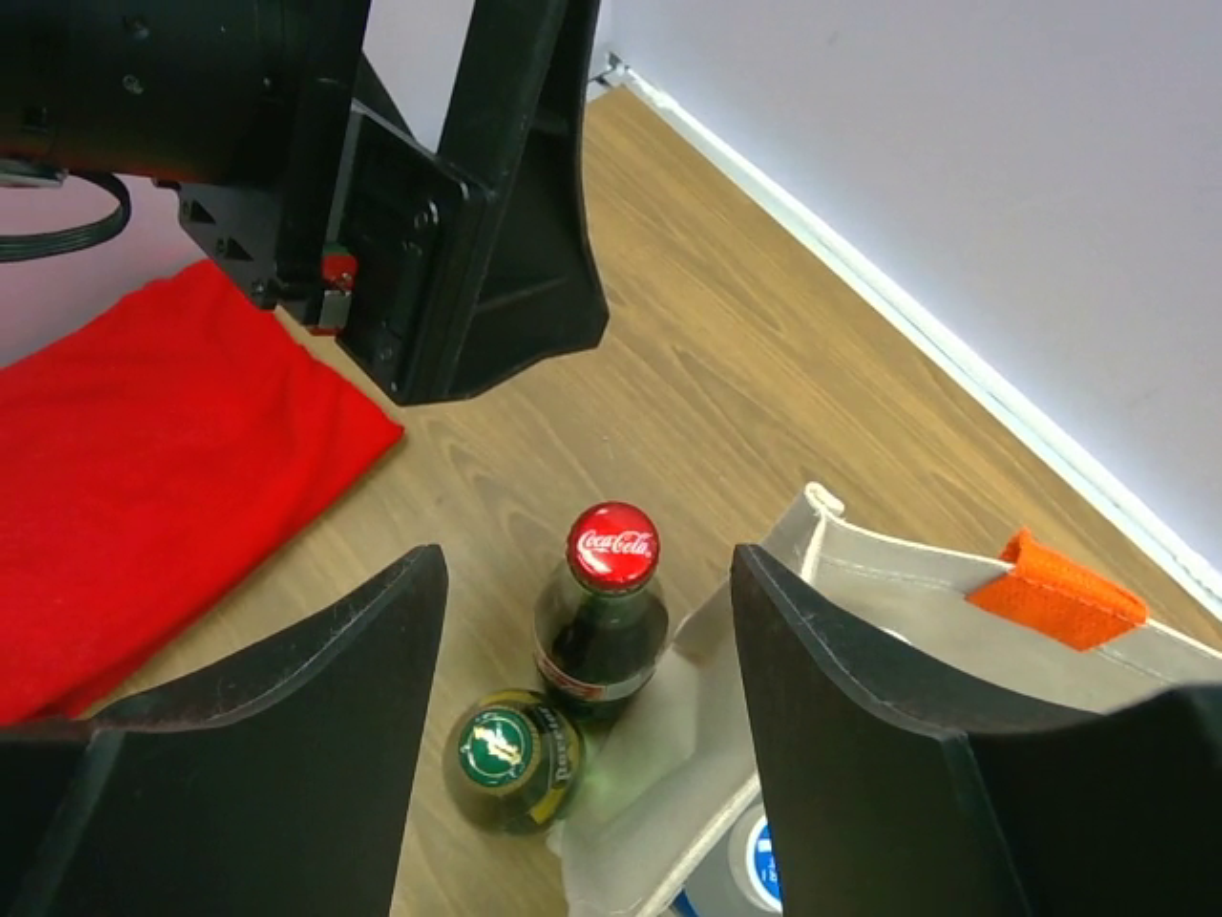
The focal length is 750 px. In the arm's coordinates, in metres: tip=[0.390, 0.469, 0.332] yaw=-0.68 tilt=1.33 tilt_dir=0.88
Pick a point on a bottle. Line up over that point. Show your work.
Bottle: pixel (617, 629)
Going straight down, the gripper lands at: (570, 714)
Gap right in the image ≈ 0.015 m
Gap up in the image ≈ 0.017 m
Image right, in the arm's axes = (cos(yaw), sin(yaw)) = (cos(-0.68), sin(-0.68)) = (0.778, -0.629)
Image up, in the arm's axes = (-sin(yaw), cos(yaw)) = (0.629, 0.778)
Move = gap right * image right + gap up * image up = 0.015 * (0.778, -0.629) + 0.017 * (0.629, 0.778) = (0.022, 0.004) m
Goal = tip + move = (0.390, 0.469) + (0.022, 0.004) = (0.412, 0.473) m
Distance to move = sqrt(0.022^2 + 0.004^2) = 0.022 m
Lined up to begin with (within 0.02 m)? 0.022 >= 0.02, so no
